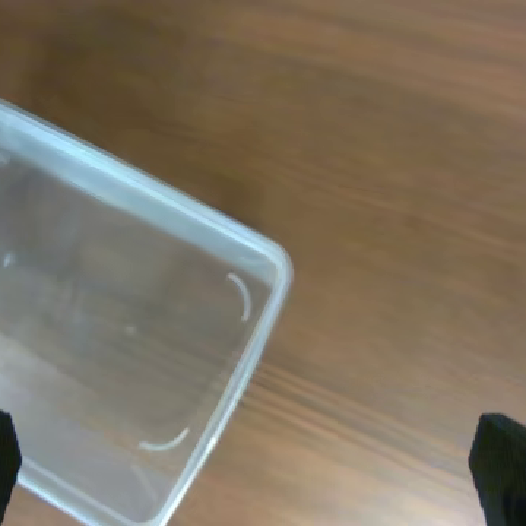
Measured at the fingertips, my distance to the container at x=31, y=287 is 349 mm.
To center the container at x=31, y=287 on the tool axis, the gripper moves 177 mm to the left and 113 mm down.
